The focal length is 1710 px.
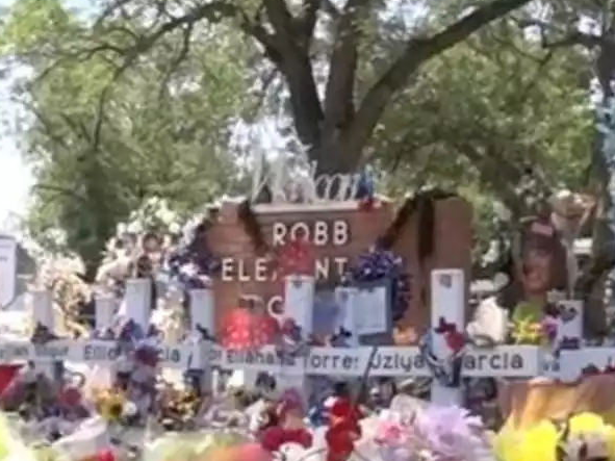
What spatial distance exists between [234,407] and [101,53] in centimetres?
1310

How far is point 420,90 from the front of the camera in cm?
2390

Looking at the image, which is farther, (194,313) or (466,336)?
(194,313)

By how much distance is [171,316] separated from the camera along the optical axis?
808cm

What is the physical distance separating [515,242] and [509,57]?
46.5 ft

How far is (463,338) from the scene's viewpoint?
21.5 feet

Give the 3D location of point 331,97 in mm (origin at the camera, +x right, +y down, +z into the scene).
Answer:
(256, -1431, 18484)

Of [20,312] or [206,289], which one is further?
[20,312]

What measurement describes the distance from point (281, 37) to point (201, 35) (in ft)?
8.60

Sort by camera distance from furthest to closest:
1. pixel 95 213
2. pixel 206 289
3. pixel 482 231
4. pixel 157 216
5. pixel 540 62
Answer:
pixel 95 213
pixel 482 231
pixel 540 62
pixel 157 216
pixel 206 289

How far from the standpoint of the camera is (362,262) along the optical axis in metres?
7.28

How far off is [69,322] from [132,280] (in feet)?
7.04

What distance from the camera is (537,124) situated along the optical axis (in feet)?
81.0

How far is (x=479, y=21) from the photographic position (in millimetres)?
18290

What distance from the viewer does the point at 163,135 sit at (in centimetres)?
2711

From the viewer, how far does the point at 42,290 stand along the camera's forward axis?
8.96 metres

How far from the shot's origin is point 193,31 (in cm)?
1961

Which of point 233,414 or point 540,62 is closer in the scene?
point 233,414

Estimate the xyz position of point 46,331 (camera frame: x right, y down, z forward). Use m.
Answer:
(-1.23, 0.48, 8.04)

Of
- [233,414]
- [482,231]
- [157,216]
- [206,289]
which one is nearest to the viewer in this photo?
[233,414]

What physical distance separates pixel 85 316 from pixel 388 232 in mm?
4003

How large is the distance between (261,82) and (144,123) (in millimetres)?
6347

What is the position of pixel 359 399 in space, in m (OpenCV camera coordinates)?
(0.20, 0.66, 6.66)
